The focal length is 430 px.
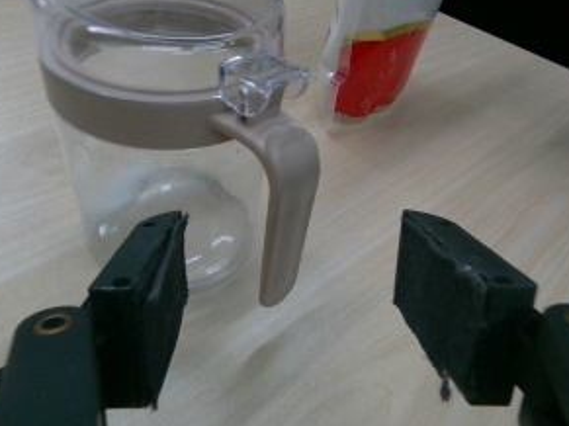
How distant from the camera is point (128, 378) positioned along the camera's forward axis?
0.236 feet

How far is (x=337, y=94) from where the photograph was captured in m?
0.261

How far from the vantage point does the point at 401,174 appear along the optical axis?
25.9cm

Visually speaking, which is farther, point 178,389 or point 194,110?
point 178,389

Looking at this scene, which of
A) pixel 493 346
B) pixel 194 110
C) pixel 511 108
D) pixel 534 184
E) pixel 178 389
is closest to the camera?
pixel 493 346

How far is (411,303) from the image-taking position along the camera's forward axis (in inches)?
3.85

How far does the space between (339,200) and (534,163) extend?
0.151 m

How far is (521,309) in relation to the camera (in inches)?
2.87

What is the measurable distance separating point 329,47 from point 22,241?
0.628 ft

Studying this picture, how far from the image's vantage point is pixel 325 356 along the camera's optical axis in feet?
0.555

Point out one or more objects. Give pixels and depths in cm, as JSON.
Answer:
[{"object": "beige handle", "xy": [286, 206], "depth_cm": 12.5}]

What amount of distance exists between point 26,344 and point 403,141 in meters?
0.262

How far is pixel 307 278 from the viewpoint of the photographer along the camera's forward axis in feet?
0.636

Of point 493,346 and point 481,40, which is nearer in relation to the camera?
point 493,346

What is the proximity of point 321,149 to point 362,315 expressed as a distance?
0.115 m

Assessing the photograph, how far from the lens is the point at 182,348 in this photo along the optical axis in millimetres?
161

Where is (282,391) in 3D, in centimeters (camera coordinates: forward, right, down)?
(15.6, -0.1, 6.6)

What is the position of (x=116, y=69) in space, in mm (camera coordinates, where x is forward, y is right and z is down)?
(120, -49, -42)
